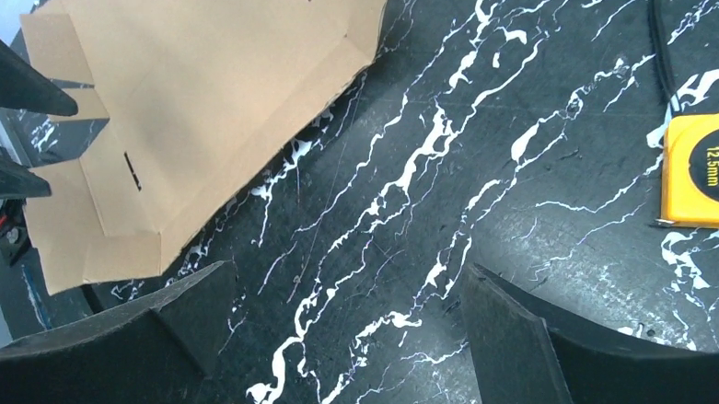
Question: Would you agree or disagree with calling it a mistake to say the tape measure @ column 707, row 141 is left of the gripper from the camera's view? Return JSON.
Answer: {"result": "agree"}

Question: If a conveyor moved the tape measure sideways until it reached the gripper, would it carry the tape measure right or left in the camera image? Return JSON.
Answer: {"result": "left"}

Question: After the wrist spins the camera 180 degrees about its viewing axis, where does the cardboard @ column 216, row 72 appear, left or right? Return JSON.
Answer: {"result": "right"}

